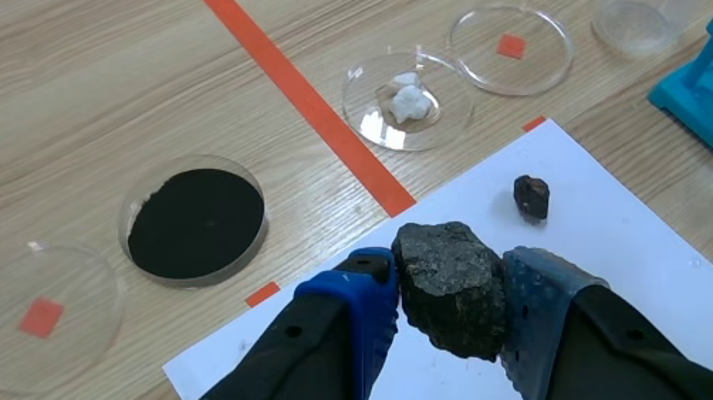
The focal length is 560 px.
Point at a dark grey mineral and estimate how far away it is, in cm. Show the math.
Pixel: (531, 192)
Opposite edges: (531, 178), (531, 216)
Size in the image = 216 - 178 = 38 px
True size ≈ 2.3 cm
Depth = focal length × true size / size in the image = 560 × 2.3 / 38 = 33.9 cm
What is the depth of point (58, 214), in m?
0.337
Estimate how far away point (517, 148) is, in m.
0.369
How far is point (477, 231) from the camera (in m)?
0.339
